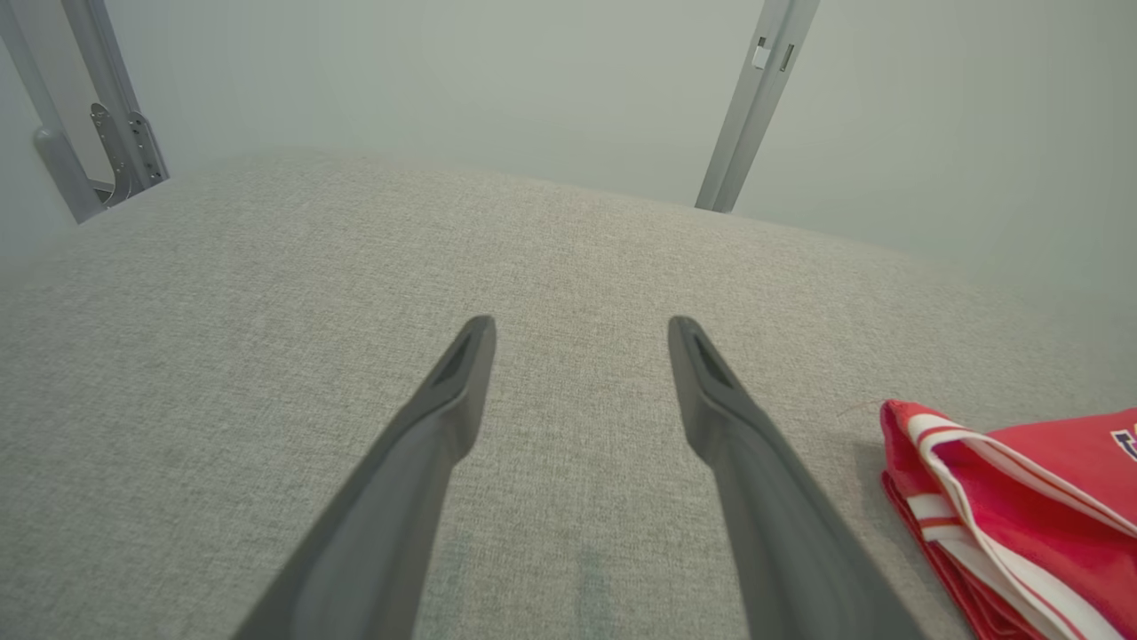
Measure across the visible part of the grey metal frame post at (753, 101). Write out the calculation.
Actual size: about 6.8 cm
Edge pixels: (733, 94), (774, 110)
Size in pixels = sqrt((774 - 733)^2 + (110 - 94)^2) = 44 px
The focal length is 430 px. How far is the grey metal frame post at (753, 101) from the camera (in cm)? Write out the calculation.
Distance = focal length * actual size / size in pixels = 430 * 6.8 / 44 = 66.5 cm
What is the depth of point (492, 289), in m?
0.257
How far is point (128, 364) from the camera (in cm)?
18.5
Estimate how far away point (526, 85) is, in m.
0.644
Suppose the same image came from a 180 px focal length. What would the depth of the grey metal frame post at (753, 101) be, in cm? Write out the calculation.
Distance = focal length * actual size / size in pixels = 180 * 6.8 / 44 = 27.8 cm
